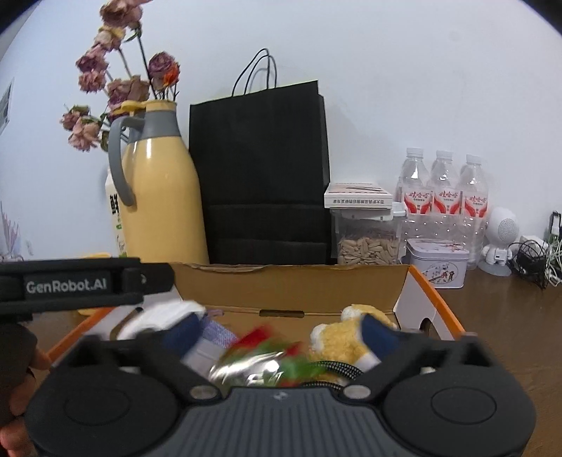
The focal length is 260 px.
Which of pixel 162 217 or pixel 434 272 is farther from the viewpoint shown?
pixel 434 272

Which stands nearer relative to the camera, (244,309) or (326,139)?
(244,309)

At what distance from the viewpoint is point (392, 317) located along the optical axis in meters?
0.30

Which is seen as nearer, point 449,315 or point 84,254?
point 449,315

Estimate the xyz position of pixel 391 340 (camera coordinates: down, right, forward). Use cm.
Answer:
(3.6, 4.6, 9.9)

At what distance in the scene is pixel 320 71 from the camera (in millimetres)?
426

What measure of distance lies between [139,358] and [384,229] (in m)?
0.37

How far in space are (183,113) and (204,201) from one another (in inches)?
10.05

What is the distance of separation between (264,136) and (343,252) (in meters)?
0.23

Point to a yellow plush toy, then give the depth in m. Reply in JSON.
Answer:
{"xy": [337, 338], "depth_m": 0.197}

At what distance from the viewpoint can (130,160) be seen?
313 mm

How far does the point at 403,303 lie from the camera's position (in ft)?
0.94

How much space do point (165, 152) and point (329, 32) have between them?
16.17 inches

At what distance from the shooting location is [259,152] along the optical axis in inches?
16.08

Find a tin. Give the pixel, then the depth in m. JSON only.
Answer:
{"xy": [436, 260], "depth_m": 0.359}

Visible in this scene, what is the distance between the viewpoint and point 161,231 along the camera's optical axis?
1.117 ft

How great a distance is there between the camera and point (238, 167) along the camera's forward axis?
429mm

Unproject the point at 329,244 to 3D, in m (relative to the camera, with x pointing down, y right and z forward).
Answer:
(-0.015, 0.080, 0.430)

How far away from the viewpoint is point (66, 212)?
0.76m
